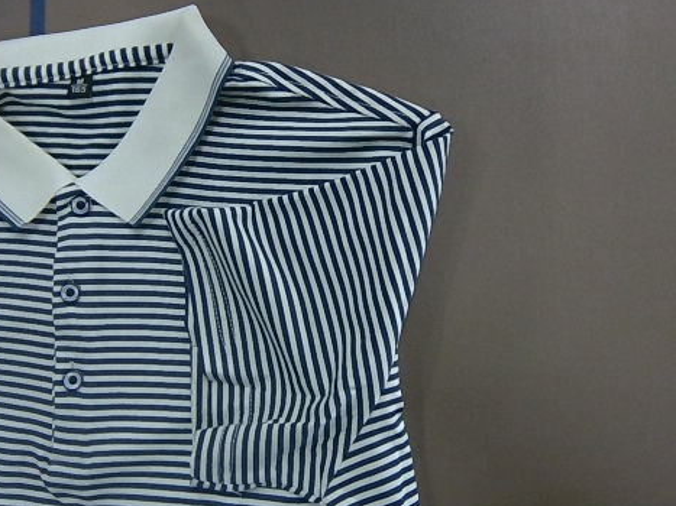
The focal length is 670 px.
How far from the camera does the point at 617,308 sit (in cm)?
33.9

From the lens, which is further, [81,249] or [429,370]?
[81,249]

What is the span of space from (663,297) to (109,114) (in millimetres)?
321

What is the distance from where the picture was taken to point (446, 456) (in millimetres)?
354

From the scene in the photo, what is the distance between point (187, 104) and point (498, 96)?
172 mm

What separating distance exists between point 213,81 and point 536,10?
0.18m

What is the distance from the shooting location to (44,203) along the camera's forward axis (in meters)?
0.39

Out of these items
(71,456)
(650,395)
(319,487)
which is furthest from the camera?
(71,456)

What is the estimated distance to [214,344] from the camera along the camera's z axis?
0.37m

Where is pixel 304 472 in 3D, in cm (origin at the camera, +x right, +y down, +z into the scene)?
(-1.7, 11.5, 36.0)

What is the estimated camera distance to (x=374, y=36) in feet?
1.21

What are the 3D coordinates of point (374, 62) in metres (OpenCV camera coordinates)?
(0.020, -0.106, 0.369)

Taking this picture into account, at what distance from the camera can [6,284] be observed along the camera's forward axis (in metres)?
0.40

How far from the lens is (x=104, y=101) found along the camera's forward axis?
1.285ft

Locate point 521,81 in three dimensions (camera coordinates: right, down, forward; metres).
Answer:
(0.099, -0.092, 0.352)

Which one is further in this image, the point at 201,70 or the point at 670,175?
the point at 201,70

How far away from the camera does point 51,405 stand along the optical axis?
39.3cm

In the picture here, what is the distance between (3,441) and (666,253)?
37.9cm

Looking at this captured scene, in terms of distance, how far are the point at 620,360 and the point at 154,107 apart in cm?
28.8

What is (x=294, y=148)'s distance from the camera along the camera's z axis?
371 millimetres

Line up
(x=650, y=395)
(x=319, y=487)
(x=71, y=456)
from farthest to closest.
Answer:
1. (x=71, y=456)
2. (x=319, y=487)
3. (x=650, y=395)

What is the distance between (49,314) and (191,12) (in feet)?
0.62
